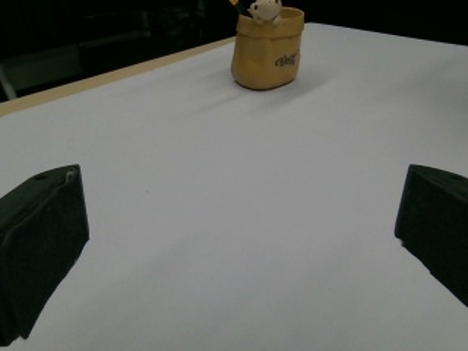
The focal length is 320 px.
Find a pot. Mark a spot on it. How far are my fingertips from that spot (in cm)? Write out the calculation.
Where the fingertips would meet: at (247, 181), depth ≈ 11.2 cm
Pot: at (266, 47), depth ≈ 34.8 cm
Forward = object depth - fingertip depth = 34.8 - 11.2 = 23.6 cm
Right of the fingertips ≈ 4.2 cm
Down from the fingertips ≈ -14.3 cm
Total distance = √(forward² + right² + down²) = √(23.6² + 4.2² + (-14.3)²) = 27.9 cm
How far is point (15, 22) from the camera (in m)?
1.283
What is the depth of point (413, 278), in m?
0.171
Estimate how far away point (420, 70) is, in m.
0.421
